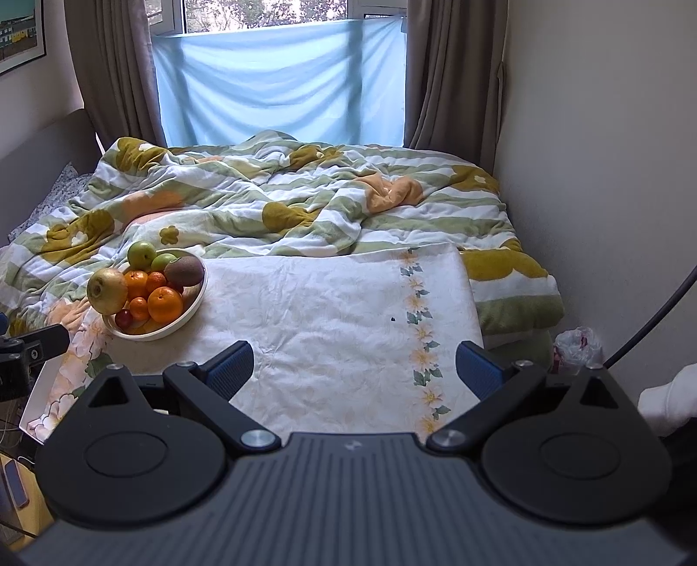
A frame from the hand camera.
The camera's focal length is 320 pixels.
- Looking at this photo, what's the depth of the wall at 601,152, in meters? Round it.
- 0.61 m
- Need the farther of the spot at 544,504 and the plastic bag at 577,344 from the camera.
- the plastic bag at 577,344
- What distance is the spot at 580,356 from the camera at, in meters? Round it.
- 0.65 m
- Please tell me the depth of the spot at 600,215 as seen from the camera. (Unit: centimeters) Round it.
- 65 cm
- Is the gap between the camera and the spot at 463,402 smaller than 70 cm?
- yes
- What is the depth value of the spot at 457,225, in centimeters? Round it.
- 91 cm
